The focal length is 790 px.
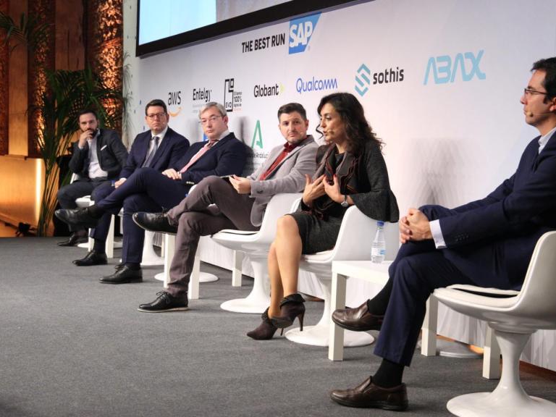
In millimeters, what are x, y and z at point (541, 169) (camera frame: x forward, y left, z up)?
(2559, -866, 127)

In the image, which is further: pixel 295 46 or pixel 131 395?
pixel 295 46

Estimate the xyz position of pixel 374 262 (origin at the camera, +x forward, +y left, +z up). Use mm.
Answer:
(3531, -434, -242)

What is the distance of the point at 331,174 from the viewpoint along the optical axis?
3.86 metres

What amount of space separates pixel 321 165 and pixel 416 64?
0.83 metres

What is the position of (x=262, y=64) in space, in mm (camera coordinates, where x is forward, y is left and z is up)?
(5901, 115, 1071)

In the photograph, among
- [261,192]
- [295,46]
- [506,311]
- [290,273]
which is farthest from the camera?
[295,46]

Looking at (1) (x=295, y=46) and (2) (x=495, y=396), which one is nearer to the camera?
(2) (x=495, y=396)

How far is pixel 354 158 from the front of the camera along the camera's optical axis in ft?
12.3

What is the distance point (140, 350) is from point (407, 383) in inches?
48.5

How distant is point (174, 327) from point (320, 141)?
1610mm

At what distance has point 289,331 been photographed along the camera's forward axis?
4052 mm

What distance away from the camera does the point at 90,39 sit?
943 centimetres

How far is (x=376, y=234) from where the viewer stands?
3685 millimetres

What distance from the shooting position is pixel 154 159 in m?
6.23

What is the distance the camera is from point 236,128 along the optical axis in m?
6.31

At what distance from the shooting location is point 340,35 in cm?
498

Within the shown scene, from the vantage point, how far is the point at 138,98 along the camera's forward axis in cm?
827

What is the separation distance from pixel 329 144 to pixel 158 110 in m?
2.56

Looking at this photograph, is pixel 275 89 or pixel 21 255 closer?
pixel 275 89

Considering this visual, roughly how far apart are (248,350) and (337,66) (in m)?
2.12

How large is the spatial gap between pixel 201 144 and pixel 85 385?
321 cm

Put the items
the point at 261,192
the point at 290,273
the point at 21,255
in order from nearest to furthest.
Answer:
the point at 290,273 → the point at 261,192 → the point at 21,255
